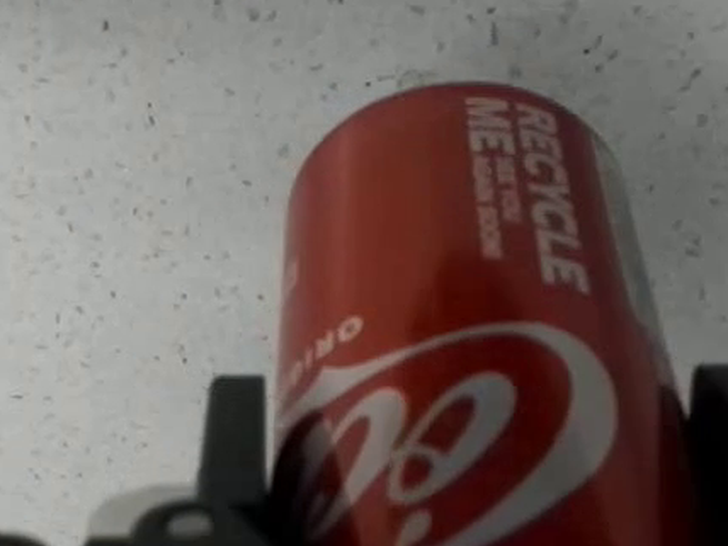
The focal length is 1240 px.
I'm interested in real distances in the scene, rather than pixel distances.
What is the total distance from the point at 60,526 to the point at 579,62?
0.787 feet

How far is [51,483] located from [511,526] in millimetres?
312

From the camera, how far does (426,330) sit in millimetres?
154

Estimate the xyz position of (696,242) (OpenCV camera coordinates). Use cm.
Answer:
(9.1, -0.8, 35.4)

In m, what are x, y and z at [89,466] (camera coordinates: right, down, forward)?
(-0.093, 0.066, 0.411)

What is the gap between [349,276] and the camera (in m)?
0.17

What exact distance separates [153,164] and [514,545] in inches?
9.16

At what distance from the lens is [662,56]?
32.3 centimetres

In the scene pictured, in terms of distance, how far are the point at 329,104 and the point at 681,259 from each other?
109 mm

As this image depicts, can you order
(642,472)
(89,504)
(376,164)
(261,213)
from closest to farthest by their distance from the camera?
1. (642,472)
2. (376,164)
3. (261,213)
4. (89,504)

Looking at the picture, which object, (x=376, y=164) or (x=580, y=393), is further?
(x=376, y=164)

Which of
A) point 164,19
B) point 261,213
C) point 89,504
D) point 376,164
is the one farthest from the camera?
point 89,504

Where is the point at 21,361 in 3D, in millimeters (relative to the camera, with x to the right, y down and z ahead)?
(-109, 28, 386)

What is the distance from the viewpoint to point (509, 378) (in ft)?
0.48

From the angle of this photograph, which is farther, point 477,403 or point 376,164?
point 376,164

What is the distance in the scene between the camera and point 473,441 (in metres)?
0.14

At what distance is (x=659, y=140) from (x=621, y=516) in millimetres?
214

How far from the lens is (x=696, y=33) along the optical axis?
0.32 metres

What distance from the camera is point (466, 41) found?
0.32 m

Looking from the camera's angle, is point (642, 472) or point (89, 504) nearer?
point (642, 472)

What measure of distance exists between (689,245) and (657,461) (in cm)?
21.8

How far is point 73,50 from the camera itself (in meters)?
0.32

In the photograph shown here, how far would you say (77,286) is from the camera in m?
0.37
